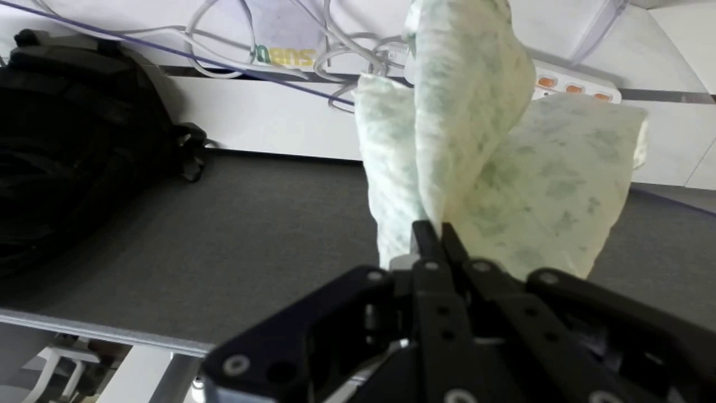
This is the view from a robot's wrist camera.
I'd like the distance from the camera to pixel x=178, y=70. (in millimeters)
750
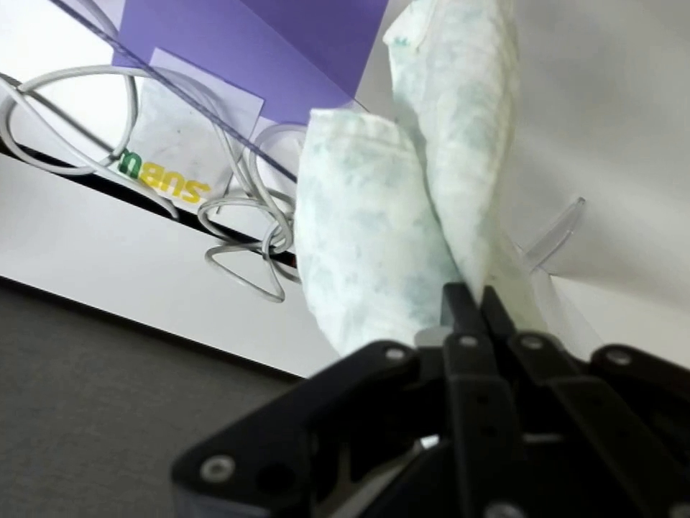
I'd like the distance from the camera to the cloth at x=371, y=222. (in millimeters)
180
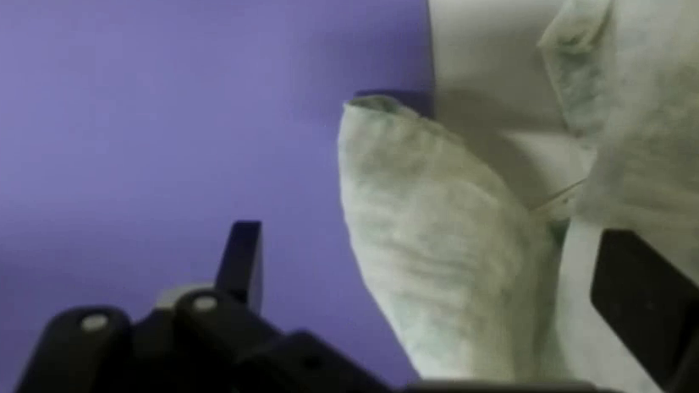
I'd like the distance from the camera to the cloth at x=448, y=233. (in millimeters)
199
